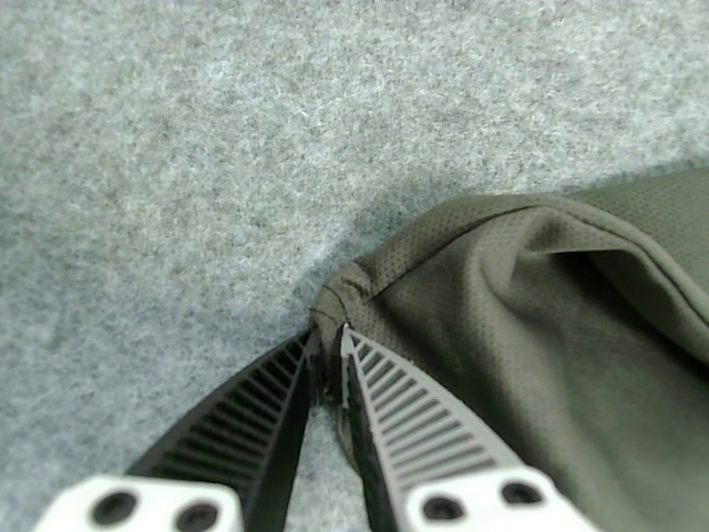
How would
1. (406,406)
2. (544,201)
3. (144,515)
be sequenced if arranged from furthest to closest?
(544,201), (406,406), (144,515)

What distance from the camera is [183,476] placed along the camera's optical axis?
0.082 m

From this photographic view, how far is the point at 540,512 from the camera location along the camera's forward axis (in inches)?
2.76

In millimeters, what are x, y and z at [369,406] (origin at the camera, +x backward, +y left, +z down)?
(-97, -5, 28)

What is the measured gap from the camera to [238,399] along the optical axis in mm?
101

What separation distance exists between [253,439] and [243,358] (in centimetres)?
7.3

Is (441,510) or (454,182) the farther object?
(454,182)

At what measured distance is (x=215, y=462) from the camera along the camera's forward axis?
0.282 ft

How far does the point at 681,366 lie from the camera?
0.146m

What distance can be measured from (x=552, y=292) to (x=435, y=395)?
6.3cm

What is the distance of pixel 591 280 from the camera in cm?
14.4

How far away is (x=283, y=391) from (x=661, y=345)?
0.365 feet

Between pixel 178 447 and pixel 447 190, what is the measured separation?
0.118 m

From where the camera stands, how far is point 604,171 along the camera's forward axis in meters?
0.176

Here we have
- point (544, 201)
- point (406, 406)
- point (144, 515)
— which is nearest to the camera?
point (144, 515)

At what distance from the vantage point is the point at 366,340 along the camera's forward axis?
121mm

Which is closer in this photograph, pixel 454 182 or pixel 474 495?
pixel 474 495

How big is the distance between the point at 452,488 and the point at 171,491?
0.132ft

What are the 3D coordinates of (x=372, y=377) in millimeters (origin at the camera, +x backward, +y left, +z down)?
(-106, -6, 24)

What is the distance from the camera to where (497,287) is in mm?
137

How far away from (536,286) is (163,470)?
106mm

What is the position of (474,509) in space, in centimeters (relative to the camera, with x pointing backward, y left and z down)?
(-7.0, -1.8, 3.4)

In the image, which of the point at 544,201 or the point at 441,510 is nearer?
the point at 441,510
